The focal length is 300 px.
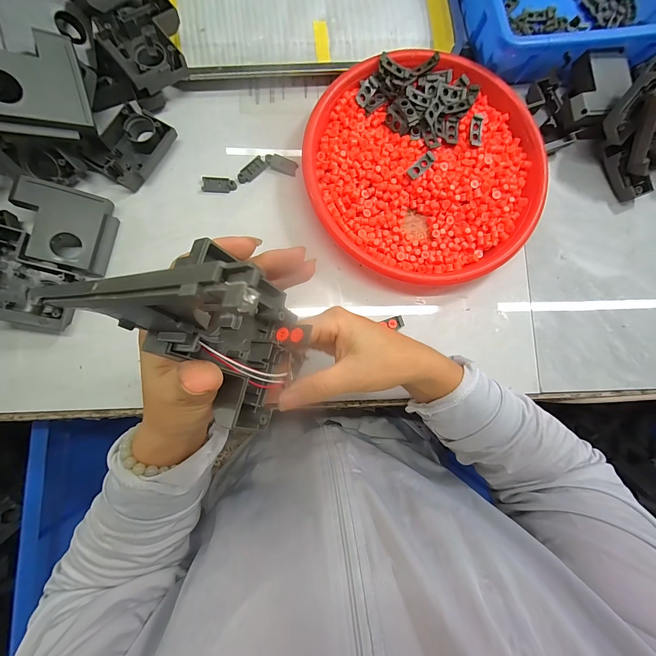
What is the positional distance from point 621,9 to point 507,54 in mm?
215

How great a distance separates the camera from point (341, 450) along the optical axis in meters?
0.268

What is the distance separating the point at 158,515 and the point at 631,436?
85.6cm

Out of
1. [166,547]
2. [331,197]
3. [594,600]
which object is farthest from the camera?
[331,197]

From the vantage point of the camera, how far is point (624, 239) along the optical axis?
356 millimetres

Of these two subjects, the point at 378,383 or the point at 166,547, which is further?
the point at 166,547

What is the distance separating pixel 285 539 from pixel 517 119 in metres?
0.457

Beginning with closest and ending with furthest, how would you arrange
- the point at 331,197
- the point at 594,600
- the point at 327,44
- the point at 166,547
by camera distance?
1. the point at 594,600
2. the point at 166,547
3. the point at 331,197
4. the point at 327,44

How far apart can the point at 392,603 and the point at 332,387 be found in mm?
119

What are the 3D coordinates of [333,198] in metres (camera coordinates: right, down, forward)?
(0.006, -0.133, 0.311)

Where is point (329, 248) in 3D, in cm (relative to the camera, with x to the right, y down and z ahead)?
(0.2, -8.6, 32.7)

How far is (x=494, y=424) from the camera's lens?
254 mm

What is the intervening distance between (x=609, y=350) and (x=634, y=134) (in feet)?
0.757

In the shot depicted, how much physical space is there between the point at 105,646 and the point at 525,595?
25.5 cm

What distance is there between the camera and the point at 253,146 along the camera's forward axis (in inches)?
13.23

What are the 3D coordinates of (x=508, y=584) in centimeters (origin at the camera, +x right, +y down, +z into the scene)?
(10.1, 14.2, 16.8)

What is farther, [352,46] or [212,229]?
[352,46]

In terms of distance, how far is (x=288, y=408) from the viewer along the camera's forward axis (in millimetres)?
195

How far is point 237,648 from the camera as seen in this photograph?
153 mm

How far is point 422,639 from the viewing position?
0.149 meters

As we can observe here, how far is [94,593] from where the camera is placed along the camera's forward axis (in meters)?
0.223

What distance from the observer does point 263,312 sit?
0.615 feet

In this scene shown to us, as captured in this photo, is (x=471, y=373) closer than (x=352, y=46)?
Yes
